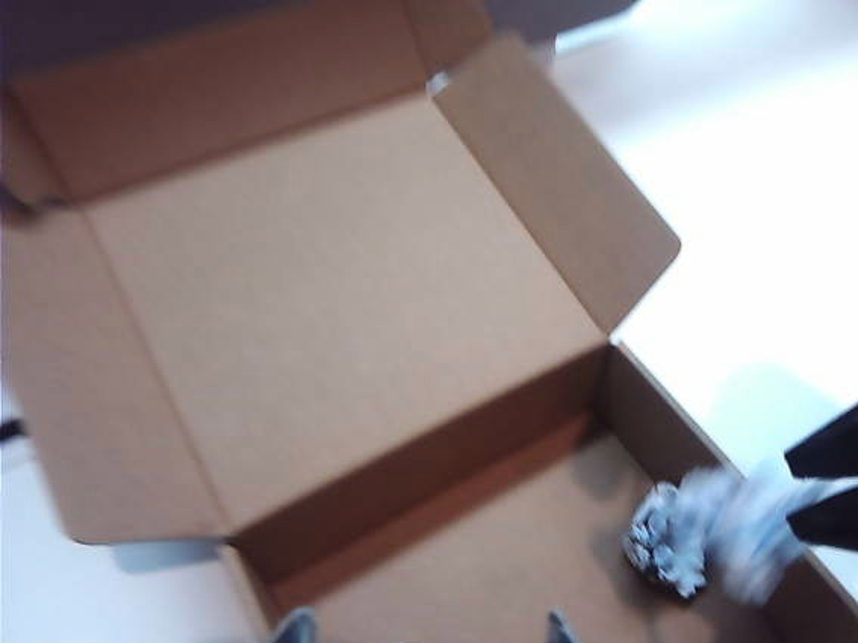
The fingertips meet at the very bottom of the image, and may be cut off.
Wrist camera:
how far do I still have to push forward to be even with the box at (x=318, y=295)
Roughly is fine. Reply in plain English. For the fingertips to be even with the box at (x=318, y=295), the arm must advance 24cm.
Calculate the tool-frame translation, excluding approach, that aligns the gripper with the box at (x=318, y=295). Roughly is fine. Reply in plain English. The sideways and vertical offset from the gripper's axis to the box at (x=318, y=295) is 8cm to the left and 5cm down.
